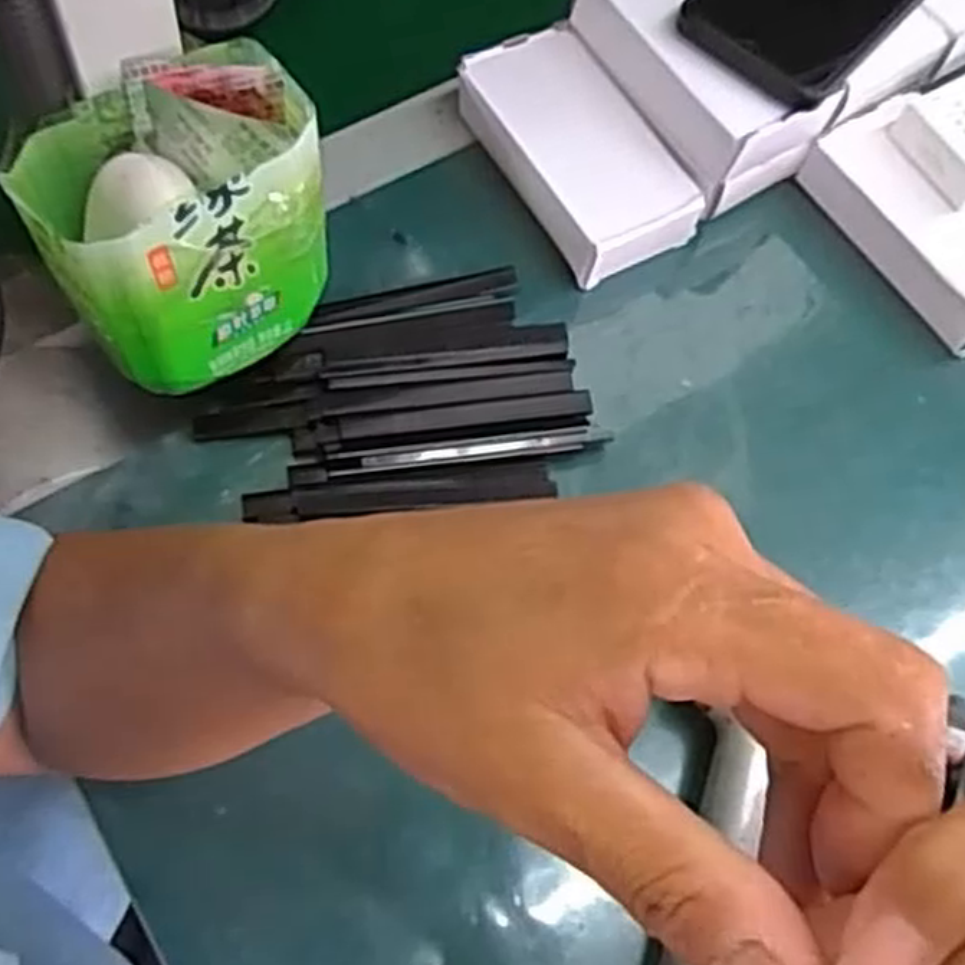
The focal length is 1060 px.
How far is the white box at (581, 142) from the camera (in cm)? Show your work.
Edges: (501, 44), (652, 258)
True span ≈ 12.8 cm
Span in pixels = √((652 - 501)² + (258 - 44)²) = 262 px
Depth = focal length · true span / span in pixels = 1060 · 12.8 / 262 = 51.8 cm
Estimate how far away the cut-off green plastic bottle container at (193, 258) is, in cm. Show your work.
Edges: (123, 65), (301, 330)
True span ≈ 12.3 cm
Span in pixels = √((301 - 123)² + (330 - 65)²) = 319 px
Depth = focal length · true span / span in pixels = 1060 · 12.3 / 319 = 40.9 cm
